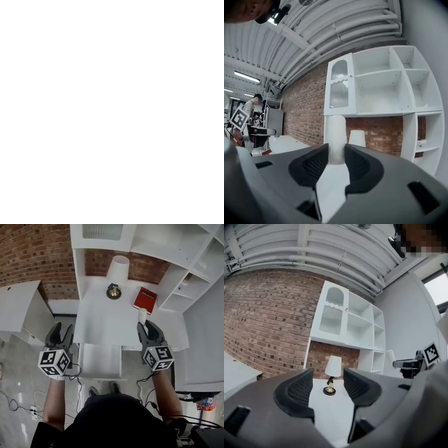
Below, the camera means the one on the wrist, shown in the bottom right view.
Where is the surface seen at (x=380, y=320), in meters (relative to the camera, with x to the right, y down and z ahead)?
(0.741, -0.243, 0.988)

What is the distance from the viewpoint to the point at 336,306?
59.2 cm

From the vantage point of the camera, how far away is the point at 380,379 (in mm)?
55

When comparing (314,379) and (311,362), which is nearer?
(314,379)

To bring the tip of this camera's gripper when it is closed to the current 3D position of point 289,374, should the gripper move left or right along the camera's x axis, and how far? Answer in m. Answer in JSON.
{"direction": "left", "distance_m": 0.046}

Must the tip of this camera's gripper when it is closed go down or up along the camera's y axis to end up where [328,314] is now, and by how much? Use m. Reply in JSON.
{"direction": "up", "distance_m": 0.236}

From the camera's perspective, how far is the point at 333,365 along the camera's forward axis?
56.0cm

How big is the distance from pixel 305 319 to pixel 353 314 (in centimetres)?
58.6

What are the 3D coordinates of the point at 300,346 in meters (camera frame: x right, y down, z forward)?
(-0.421, 0.123, 0.700)

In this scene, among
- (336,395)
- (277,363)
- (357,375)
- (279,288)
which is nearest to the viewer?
(357,375)

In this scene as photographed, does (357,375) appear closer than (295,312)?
Yes

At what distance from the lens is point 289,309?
702 mm

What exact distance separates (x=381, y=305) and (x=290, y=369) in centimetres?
209.6

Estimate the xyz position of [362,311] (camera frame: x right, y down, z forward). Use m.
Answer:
(0.439, -0.395, 1.009)

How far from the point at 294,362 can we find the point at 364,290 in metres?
1.980

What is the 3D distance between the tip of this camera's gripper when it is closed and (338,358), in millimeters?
508

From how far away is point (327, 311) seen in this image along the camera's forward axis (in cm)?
55.0

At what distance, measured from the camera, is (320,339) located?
54.6 cm

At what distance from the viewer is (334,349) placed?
86.2 centimetres

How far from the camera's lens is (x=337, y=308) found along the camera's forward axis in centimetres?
59.7

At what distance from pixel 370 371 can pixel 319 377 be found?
0.602m

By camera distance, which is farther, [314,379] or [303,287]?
[303,287]

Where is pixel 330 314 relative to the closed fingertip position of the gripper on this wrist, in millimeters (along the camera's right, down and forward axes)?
(-39, -238, 448)

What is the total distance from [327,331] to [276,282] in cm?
125.7

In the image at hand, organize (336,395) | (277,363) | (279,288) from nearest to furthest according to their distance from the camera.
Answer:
(336,395) → (277,363) → (279,288)

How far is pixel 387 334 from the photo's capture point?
1.152 m

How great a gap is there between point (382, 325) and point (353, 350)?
60.8cm
